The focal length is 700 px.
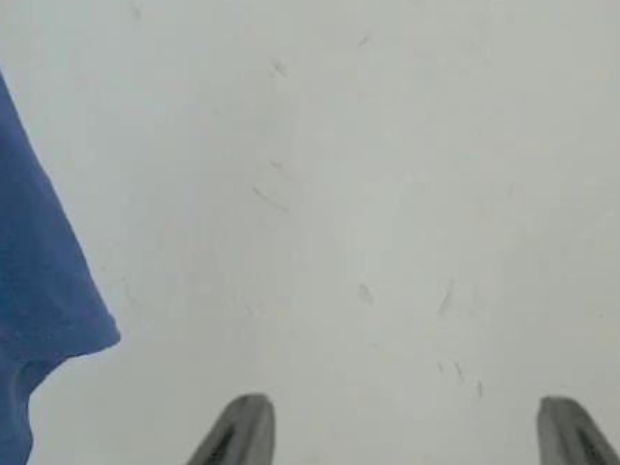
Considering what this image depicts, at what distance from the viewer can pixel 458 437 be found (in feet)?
1.64

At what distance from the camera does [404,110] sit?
49.9 cm

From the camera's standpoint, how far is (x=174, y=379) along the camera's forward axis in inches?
22.96

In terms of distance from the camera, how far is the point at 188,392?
57.9cm

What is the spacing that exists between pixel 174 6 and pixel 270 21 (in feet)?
0.25

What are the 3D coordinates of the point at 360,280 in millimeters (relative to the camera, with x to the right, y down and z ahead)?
(37, 36, 519)

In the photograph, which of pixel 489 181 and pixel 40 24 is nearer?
pixel 489 181

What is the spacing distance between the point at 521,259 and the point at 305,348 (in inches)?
7.04

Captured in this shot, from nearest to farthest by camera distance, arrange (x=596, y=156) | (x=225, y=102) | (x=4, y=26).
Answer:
(x=596, y=156) → (x=225, y=102) → (x=4, y=26)

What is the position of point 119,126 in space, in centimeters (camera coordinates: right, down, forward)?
(-14.7, -7.9, 58.2)

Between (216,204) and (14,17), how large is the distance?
0.22 meters

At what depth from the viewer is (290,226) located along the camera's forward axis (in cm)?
53.6

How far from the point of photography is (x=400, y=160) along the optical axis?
502 millimetres

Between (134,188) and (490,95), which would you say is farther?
(134,188)

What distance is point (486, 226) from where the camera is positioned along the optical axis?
482 mm

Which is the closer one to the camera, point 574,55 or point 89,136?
point 574,55

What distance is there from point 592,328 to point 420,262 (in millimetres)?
131

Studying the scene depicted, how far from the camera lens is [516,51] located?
18.48 inches

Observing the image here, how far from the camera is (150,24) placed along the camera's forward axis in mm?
565

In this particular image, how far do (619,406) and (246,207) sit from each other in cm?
31.1

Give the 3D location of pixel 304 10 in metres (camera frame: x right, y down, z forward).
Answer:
(-0.003, -0.154, 0.521)

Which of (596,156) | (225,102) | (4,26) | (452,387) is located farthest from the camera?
(4,26)

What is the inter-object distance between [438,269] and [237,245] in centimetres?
15.8
